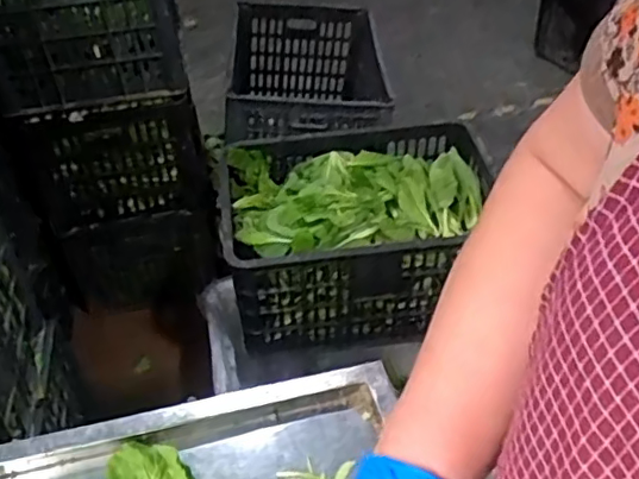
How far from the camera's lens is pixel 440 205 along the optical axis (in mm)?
1174

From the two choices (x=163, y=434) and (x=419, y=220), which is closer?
(x=163, y=434)

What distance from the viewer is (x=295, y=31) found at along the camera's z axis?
5.265 ft

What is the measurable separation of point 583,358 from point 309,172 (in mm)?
1014

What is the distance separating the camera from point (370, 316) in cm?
120.0

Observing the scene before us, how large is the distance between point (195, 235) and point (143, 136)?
0.28 metres

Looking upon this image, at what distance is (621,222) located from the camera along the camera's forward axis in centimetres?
24.0

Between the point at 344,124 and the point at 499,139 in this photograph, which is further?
the point at 499,139

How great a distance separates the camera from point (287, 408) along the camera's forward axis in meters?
0.58

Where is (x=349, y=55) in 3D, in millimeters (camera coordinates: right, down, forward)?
(70, -450, 1655)

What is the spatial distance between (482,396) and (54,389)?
39.37 inches

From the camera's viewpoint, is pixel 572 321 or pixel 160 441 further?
pixel 160 441

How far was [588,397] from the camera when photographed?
0.24m

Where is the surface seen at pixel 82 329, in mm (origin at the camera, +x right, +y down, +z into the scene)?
(-501, 191, 1372)

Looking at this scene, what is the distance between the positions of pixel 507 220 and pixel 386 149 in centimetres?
90.9

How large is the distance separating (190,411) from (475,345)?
0.996 ft

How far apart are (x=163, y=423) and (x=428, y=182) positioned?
745 mm

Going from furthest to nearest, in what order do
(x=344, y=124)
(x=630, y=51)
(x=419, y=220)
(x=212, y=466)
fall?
(x=344, y=124) → (x=419, y=220) → (x=212, y=466) → (x=630, y=51)

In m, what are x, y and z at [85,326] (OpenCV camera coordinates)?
(-0.501, 0.185, 1.386)

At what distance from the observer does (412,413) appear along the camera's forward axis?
13.19 inches

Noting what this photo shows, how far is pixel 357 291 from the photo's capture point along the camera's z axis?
44.75 inches

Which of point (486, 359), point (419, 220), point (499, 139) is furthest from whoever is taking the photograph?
point (499, 139)

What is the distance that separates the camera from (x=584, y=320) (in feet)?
0.80
